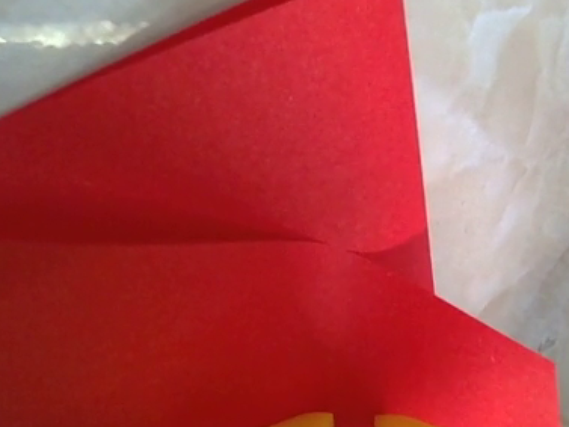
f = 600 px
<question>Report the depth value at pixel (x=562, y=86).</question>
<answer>about 12.9 cm</answer>
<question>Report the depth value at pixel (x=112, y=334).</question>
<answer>about 6.4 cm</answer>
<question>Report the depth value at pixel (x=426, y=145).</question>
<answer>about 9.8 cm</answer>
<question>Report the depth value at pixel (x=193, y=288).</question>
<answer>about 6.8 cm</answer>
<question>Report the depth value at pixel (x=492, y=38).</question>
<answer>about 10.3 cm</answer>
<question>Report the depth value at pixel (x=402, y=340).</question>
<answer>about 9.0 cm</answer>
